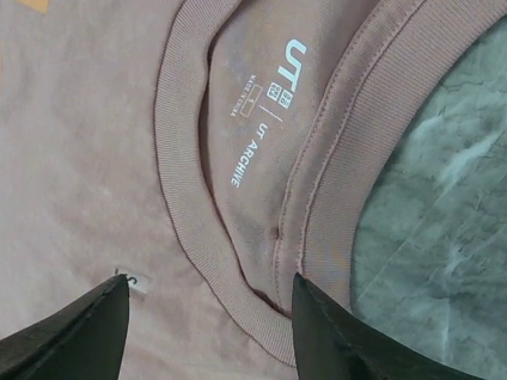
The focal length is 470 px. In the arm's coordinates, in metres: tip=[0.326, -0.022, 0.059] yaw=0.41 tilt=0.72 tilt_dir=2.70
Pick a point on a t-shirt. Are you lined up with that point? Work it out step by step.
T-shirt: at (176, 117)
Going straight down, the gripper lands at: (262, 246)
Gap right in the image ≈ -0.040 m
Gap up in the image ≈ 0.046 m
Image right, in the arm's axes = (cos(yaw), sin(yaw)) = (cos(0.41), sin(0.41)) = (0.917, 0.399)
Image up, in the arm's axes = (-sin(yaw), cos(yaw)) = (-0.399, 0.917)
Move = gap right · image right + gap up · image up = -0.040 · (0.917, 0.399) + 0.046 · (-0.399, 0.917) = (-0.055, 0.026) m
New position = tip + move = (0.326, -0.022) + (-0.055, 0.026) = (0.271, 0.004) m
Length of the move = √((-0.055)² + 0.026²) = 0.061 m
Lined up (within 0.02 m)? 0.061 ≥ 0.02, so no
